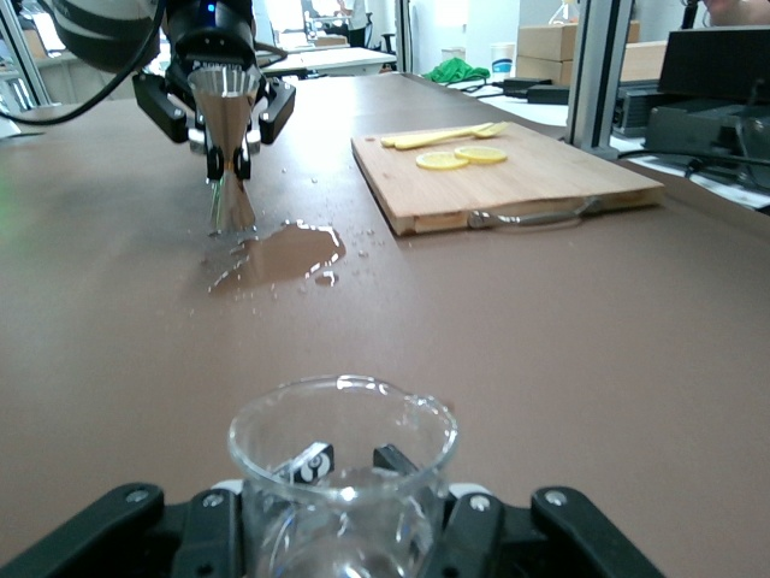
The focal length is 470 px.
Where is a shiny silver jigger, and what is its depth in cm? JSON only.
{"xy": [223, 90], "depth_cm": 33.0}
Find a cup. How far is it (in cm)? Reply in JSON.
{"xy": [341, 456], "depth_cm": 15.0}
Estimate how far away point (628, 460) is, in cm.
17.9
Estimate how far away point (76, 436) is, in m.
0.209
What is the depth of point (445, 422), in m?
0.173
